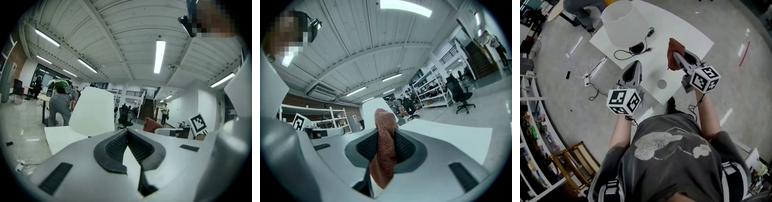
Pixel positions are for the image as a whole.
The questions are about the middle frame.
Out of point (421, 123) and point (397, 89), the one further from the camera is point (397, 89).
Comparing how far point (440, 99) and point (355, 115) are from the camera, the nearer is point (440, 99).
Point (407, 79) is at a depth of 481 centimeters.
The camera is separated from point (393, 53) by 200 centimeters.
In camera coordinates, point (363, 126) has a depth of 405 centimeters.
From point (393, 53) to point (407, 79) it is 319 centimeters.
